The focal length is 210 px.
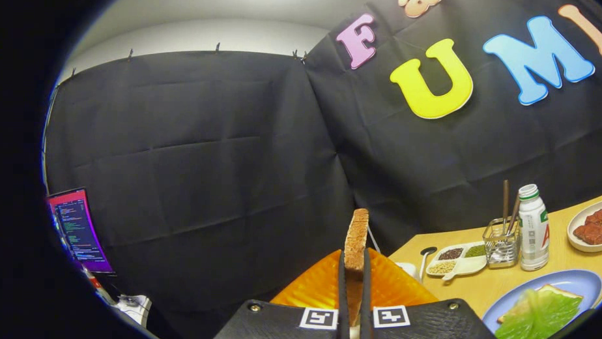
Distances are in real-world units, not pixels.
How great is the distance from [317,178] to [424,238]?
580 mm

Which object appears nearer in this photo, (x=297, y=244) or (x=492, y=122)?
(x=492, y=122)

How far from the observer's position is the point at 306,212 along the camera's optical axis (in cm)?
95.1

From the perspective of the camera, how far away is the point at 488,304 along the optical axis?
7.19 inches

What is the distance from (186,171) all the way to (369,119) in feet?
2.828

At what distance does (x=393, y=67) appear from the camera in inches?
30.40

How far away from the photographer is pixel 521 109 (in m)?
0.356

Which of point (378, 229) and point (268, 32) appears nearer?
point (378, 229)

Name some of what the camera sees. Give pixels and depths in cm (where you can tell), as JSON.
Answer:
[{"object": "leafy greens", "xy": [535, 321]}, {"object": "wire holder", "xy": [501, 243]}, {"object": "spoon", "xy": [429, 251], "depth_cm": 52.6}, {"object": "white bottle", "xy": [534, 227]}, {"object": "blue plate", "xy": [581, 281]}, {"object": "lit monitor", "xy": [78, 230]}]

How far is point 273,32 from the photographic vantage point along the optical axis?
6.086 ft

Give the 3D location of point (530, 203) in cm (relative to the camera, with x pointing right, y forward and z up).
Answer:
(36.1, 18.9, -6.8)

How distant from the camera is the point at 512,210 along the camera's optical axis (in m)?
0.421

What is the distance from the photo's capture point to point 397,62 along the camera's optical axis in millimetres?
749

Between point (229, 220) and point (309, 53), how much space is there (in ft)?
4.241

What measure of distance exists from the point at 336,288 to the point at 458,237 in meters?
0.674

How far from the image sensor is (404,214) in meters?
0.846

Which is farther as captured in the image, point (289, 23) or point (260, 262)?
point (289, 23)

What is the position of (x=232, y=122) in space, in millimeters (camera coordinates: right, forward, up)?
(-336, 970, 251)
